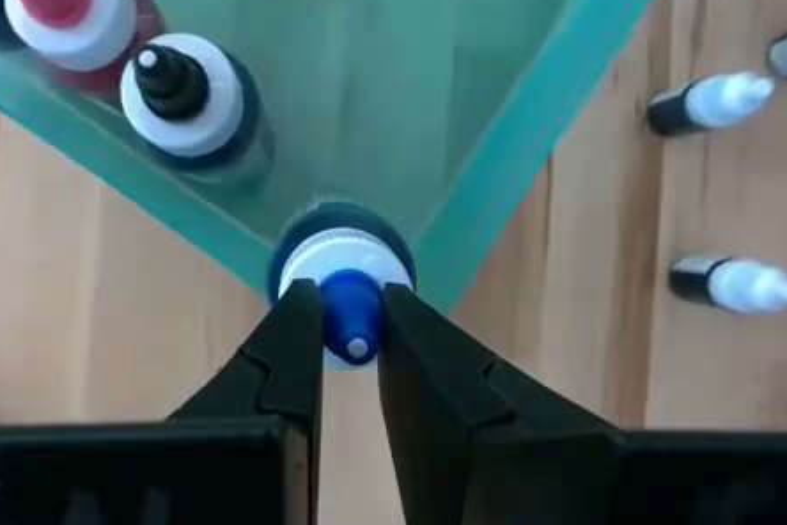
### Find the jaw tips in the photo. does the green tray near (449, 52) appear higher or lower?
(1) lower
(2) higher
(2) higher

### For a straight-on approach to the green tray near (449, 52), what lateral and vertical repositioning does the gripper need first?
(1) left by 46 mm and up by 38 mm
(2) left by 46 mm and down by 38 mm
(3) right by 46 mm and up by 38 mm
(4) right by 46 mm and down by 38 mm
(3) right by 46 mm and up by 38 mm

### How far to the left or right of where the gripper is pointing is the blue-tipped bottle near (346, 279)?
Left by 3 mm.

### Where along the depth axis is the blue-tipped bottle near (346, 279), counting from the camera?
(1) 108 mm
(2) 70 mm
(1) 108 mm

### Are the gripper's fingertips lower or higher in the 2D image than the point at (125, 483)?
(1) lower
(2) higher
(2) higher

